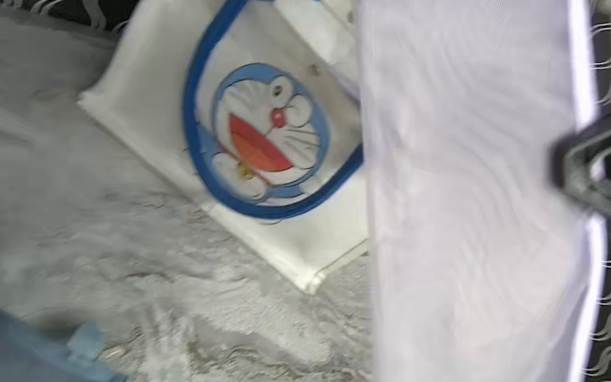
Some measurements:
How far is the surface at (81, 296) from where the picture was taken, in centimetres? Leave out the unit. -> 34.8
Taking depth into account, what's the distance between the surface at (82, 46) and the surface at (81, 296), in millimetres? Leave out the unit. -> 231
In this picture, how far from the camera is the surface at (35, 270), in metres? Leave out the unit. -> 0.341
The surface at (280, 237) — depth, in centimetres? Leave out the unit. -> 45.8
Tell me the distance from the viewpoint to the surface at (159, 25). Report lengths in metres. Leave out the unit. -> 0.391
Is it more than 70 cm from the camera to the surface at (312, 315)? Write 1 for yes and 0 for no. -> 0
